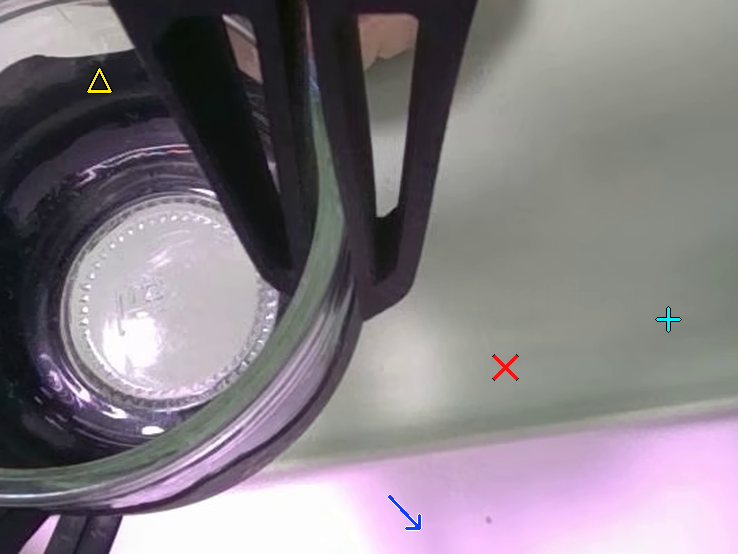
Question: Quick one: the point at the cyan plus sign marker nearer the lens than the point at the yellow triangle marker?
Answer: No

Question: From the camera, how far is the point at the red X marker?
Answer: 223 mm

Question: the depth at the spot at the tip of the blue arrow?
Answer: 236 mm

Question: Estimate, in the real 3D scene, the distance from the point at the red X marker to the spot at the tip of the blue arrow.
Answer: 51 mm

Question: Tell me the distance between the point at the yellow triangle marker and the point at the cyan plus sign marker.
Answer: 145 mm

